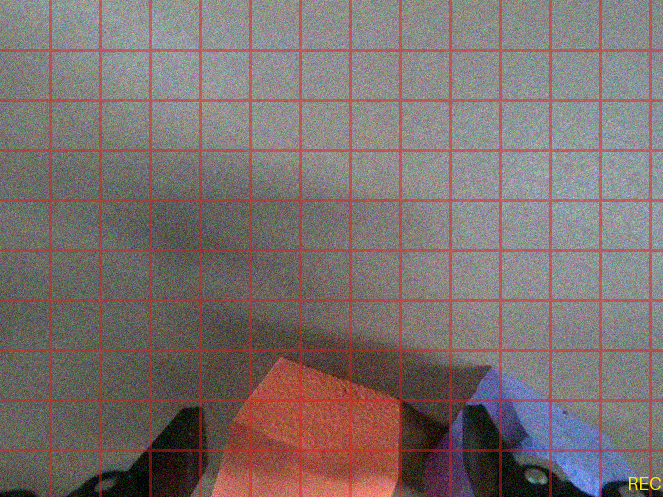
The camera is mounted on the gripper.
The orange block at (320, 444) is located 1.9 centimeters from the end effector's fingertips.
